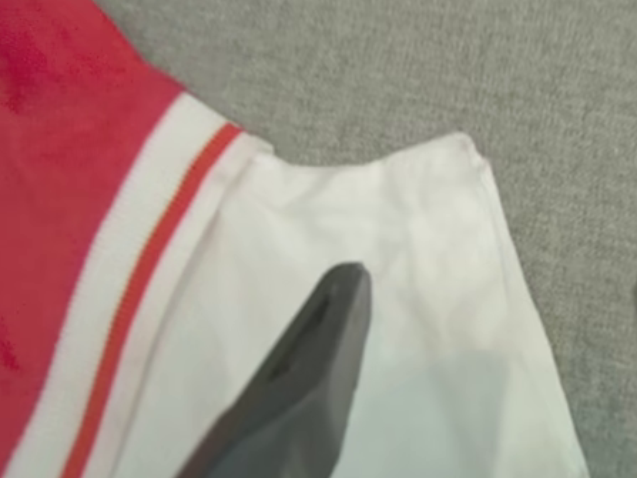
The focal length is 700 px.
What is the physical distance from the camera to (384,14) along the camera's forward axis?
0.499ft

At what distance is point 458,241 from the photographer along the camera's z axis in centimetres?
13.5

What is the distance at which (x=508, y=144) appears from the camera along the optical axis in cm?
14.3

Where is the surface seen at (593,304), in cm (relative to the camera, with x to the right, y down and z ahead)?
(5.5, 1.4, 13.4)

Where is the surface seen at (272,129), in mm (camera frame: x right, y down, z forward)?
(-9, -23, 152)

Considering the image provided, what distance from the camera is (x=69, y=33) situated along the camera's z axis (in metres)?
0.152

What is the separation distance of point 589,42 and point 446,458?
9.2 cm

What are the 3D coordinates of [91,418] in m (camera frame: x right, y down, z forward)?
(-0.038, 0.031, 0.134)

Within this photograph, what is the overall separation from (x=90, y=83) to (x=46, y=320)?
0.046 m

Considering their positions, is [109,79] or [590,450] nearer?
[590,450]

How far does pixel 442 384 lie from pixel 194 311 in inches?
1.91

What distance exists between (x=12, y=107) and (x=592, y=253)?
0.117 m

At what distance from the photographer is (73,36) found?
152mm

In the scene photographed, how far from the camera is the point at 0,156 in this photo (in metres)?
0.147

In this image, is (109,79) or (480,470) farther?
(109,79)

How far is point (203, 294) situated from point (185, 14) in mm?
62

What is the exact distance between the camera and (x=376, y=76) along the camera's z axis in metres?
0.150

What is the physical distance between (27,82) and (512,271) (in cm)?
10.2

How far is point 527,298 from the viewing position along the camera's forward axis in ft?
0.443

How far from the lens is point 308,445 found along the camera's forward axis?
3.32 inches
